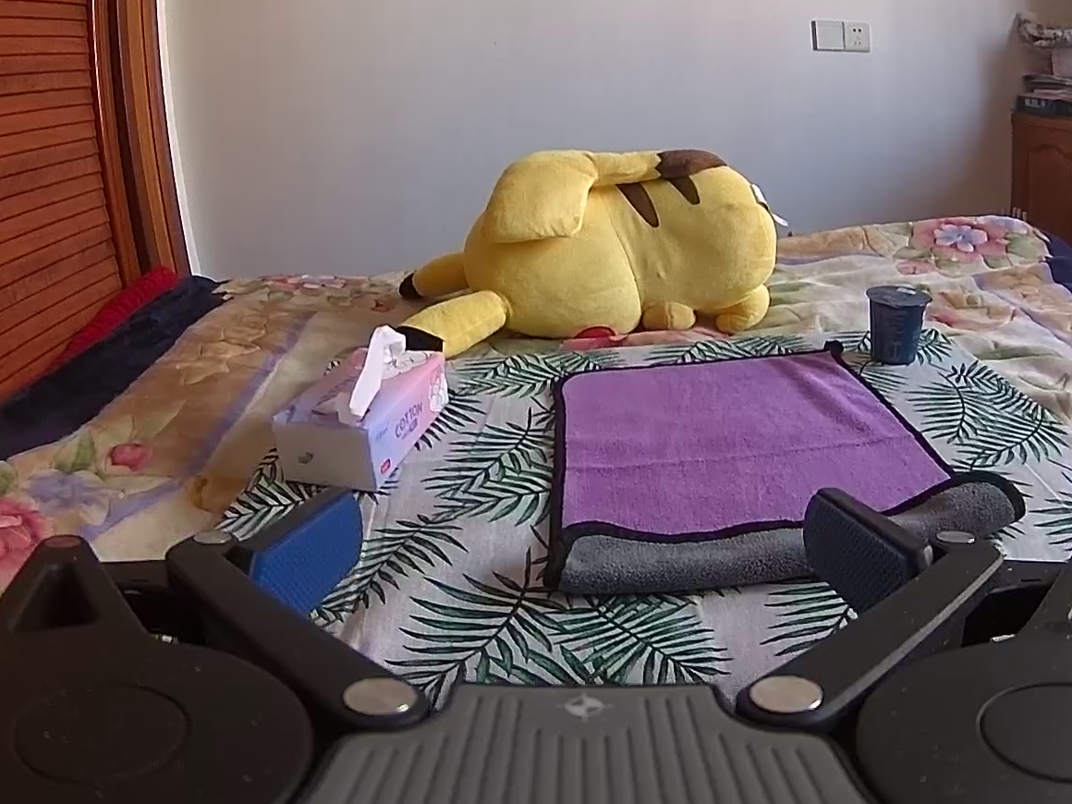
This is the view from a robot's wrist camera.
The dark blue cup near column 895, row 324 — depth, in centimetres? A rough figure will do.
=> approx. 60 cm
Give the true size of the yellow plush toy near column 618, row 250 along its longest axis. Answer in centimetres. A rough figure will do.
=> approx. 36 cm
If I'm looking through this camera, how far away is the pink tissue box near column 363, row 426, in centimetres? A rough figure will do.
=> approx. 45 cm
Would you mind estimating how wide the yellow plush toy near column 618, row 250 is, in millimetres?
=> approx. 202 mm
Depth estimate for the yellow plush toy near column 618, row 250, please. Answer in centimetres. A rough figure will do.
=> approx. 77 cm
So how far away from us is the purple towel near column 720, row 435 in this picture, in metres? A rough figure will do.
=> approx. 0.51 m
